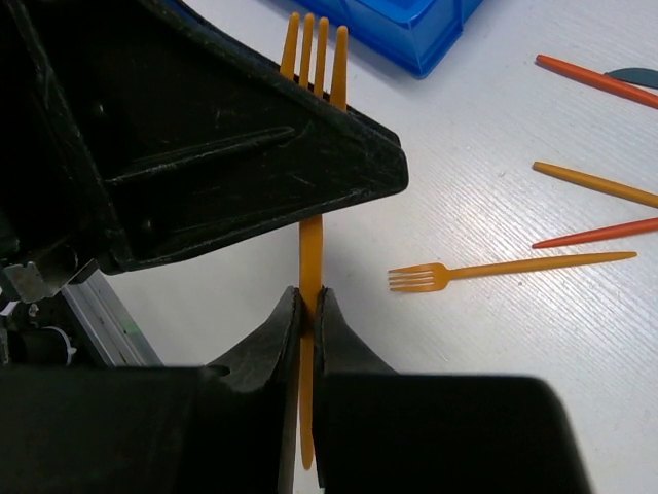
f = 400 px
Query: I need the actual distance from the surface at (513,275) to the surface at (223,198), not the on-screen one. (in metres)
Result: approximately 0.266 metres
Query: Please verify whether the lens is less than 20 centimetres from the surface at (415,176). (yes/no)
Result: no
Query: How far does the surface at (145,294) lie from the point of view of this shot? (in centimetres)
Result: approximately 43.7 centimetres
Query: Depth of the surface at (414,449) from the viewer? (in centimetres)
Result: approximately 3.0 centimetres
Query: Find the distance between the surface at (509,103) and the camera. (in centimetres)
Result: approximately 33.2 centimetres
